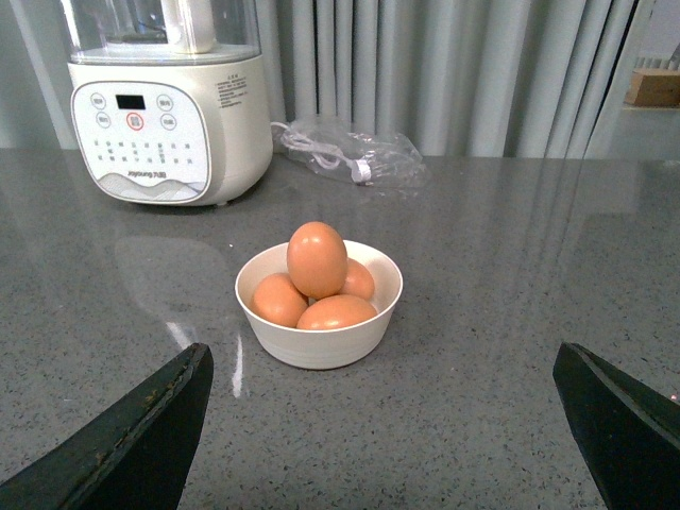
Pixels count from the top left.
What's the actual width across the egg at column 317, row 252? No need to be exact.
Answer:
Measured across, the egg at column 317, row 252 comes to 4 centimeters.
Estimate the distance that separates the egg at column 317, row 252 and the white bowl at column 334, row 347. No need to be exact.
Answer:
The segment joining the egg at column 317, row 252 and the white bowl at column 334, row 347 has a length of 6 centimeters.
